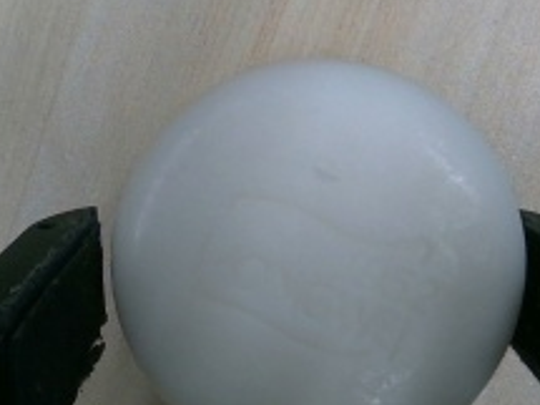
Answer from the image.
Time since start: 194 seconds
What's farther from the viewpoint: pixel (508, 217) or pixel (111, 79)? Pixel (111, 79)
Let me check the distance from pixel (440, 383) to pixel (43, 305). 2.3 inches
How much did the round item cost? I can't tell its price from a photo.
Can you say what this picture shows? A smooth, round white object with faint raised or pressed markings sits on a pale wood-grain surface between two dark gripper fingers.
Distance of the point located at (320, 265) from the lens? 3.2 inches
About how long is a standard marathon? A standard marathon is about 42.2 kilometres long.
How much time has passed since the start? 194 seconds
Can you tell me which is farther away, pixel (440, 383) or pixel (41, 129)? Pixel (41, 129)
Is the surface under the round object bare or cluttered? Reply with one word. Bare
